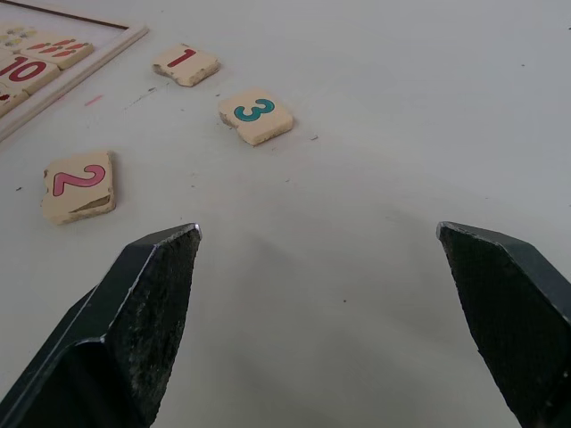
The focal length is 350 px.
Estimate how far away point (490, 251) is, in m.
0.077
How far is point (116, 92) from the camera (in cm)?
19.7
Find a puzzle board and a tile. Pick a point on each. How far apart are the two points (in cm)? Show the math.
Puzzle board: pixel (110, 37), depth ~ 23.5 cm
Tile: pixel (252, 111), depth ~ 17.4 cm
Gap across the image ~ 12.4 cm
Depth gap = 23.5 - 17.4 = 6.1 cm
Total distance = sqrt(gap across the image**2 + depth gap**2) = sqrt(12.4**2 + 6.1**2) = 13.8 cm
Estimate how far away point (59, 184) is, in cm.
14.8
